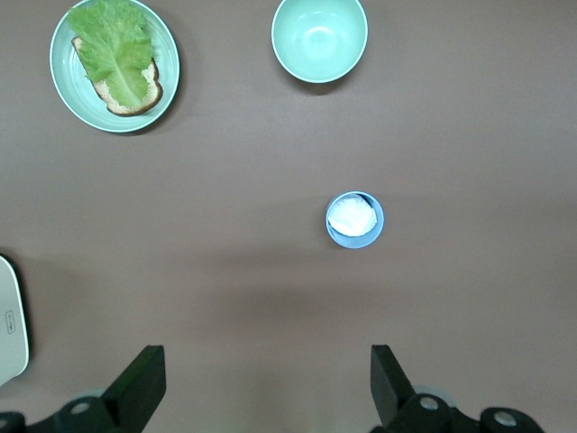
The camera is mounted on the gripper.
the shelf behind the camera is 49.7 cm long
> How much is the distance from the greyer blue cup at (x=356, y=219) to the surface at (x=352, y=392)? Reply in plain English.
Close to 32.2 cm.
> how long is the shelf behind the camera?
49.7 cm
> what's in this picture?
a robot gripper's two black fingers are at the bottom of a view of a grey-brown surface with a plate holding bread and lettuce, an empty bowl, a small blue cup with something white in it, and part of a white object at the left edge.
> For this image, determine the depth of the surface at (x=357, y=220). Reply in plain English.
It's 56.7 cm away.
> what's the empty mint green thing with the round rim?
it's a bowl.
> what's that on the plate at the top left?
it's a slice of bread with a green lettuce leaf on top.
